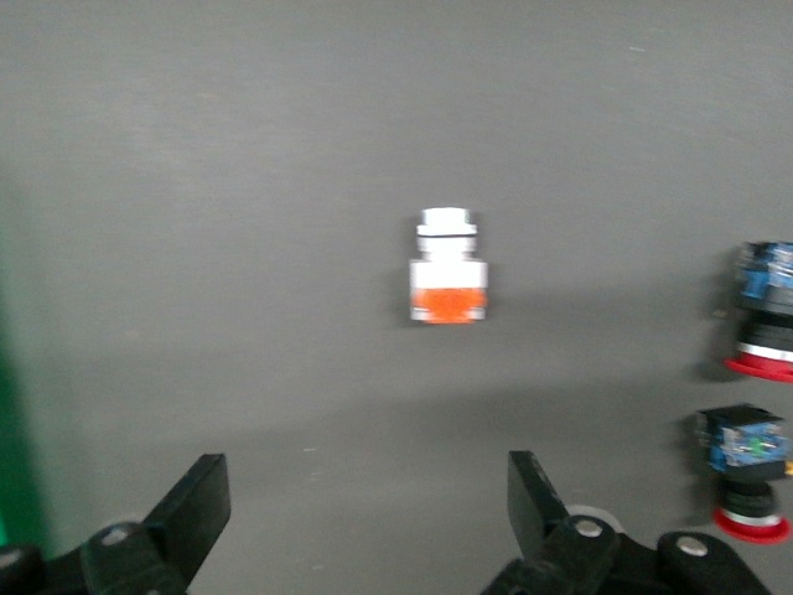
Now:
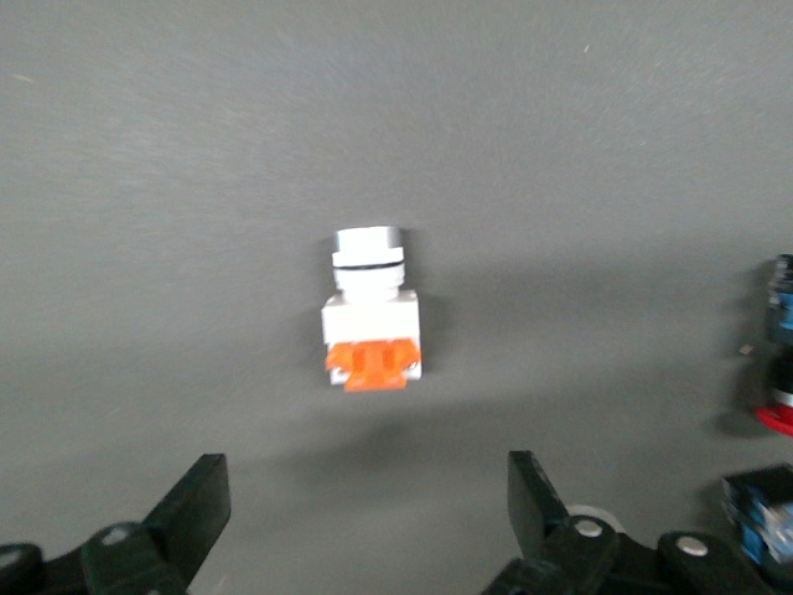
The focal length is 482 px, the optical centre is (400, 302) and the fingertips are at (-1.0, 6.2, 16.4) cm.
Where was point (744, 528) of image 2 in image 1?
[711, 447]
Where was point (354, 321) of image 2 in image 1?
[438, 274]
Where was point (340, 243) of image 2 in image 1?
[426, 219]
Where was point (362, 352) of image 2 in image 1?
[439, 296]
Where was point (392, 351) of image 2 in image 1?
[462, 297]
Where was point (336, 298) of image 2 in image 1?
[422, 258]
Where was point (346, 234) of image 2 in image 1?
[431, 212]
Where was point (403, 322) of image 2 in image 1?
[473, 276]
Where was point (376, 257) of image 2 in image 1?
[456, 229]
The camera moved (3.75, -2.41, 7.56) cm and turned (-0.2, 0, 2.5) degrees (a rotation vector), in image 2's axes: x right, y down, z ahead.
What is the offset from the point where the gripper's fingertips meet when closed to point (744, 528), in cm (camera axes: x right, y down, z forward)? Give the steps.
Match in image 1: (711, 447)
Lens distortion: small
Without the rotation = (711, 447) rotated by (0.2, 0, -2.5) degrees = (717, 431)
Shift in y = 431 - 528 = -97 px
Pixels from centre = 431 - 302 = 129 px
Depth = (focal length × move down - pixels from centre × move ahead) / shift = (482 × (-2.41) - 129 × 7.56) / (-97) = (-1161.62 - 975.24) / (-97) = -2136.86 / (-97) = 22.0 cm
Right of the camera ≈ 15.9 cm
Down from the camera ≈ 10.5 cm
From the fingertips = (right, down, depth) - fingertips = (15.9, 10.5, 22.0) - (-1.0, 6.2, 16.4) = (16.9, 4.3, 5.6) cm
Would the fingertips close on that exact spot? no
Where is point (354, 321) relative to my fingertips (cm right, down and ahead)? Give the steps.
Match in image 1: (438, 274)
Lens distortion: small
Without the rotation = (438, 274) rotated by (0.2, 0, -2.5) degrees = (437, 271)
Shift in x = 437 - 354 = 83 px
Pixels from centre = 437 - 400 = 37 px
Depth = (focal length × move right - pixels from centre × move ahead) / shift = (482 × 3.75 - 37 × 7.56) / 83 = (1807.5 - 279.72) / 83 = 1527.78 / 83 = 18.4 cm
Right of the camera = (x - centre x) × depth / focal length = (354 - 400) × 18.4 / 482 = -1.8 cm
Down from the camera = (y - centre y) × depth / focal length = (321 - 302) × 18.4 / 482 = 0.7 cm
From the fingertips = (right, down, depth) - fingertips = (-1.8, 0.7, 18.4) - (-1.0, 6.2, 16.4) = (-0.8, -5.5, 2.0) cm
Would the fingertips close on that exact spot? no
